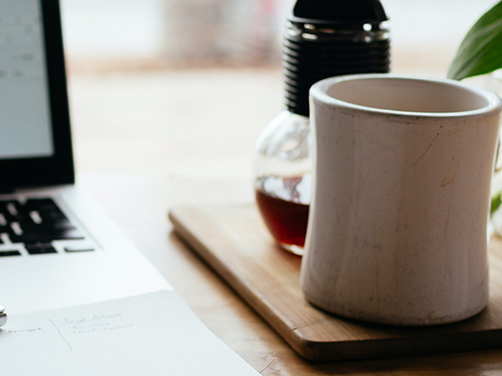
Please work out how wide the white ceramic mug at pixel x=400, y=198 is. -> 7.9 cm.
Give me the range from the camera to the white ceramic mug at pixel x=400, y=198. -> 68.3 cm.
Roughly how long would you say the white ceramic mug at pixel x=400, y=198 is? -> 11.1 cm.
